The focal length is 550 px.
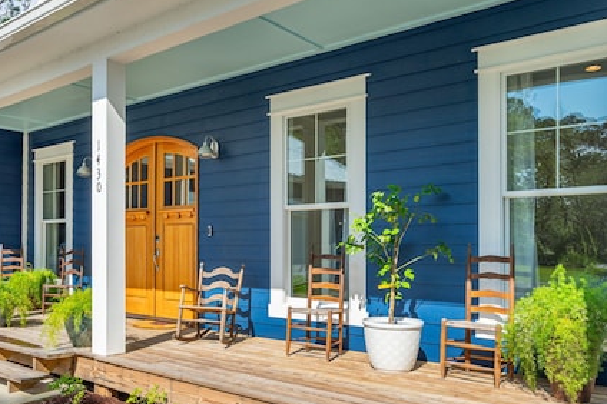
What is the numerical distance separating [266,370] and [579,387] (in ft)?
6.05

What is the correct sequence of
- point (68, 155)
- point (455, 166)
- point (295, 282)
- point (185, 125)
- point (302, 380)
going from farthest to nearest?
point (68, 155), point (185, 125), point (295, 282), point (455, 166), point (302, 380)

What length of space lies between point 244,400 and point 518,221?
228cm

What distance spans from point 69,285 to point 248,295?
8.05 ft

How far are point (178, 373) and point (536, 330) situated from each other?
7.18ft

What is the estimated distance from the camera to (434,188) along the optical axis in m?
4.10

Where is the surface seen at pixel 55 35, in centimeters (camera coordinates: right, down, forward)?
(-188, -126, 403)

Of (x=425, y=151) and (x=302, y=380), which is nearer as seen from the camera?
(x=302, y=380)

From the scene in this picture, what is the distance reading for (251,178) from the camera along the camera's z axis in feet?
17.4

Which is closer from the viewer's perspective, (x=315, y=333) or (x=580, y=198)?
(x=580, y=198)

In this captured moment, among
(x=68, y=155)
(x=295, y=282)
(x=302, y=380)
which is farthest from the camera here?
(x=68, y=155)

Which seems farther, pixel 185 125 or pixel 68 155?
pixel 68 155

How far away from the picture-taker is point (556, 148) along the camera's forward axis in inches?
154

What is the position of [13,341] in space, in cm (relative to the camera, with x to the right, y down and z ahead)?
(-261, 125, 463)

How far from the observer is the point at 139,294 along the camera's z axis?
6109 mm

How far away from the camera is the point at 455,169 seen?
414cm

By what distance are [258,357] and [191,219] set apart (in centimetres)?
207

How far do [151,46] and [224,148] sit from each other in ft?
5.75

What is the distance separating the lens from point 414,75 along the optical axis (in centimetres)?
438

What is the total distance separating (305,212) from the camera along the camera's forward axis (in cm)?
500

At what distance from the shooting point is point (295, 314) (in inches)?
192

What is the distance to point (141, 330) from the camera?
5240mm

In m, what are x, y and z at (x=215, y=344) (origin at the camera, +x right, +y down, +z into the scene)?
(-0.76, 1.24, 4.64)
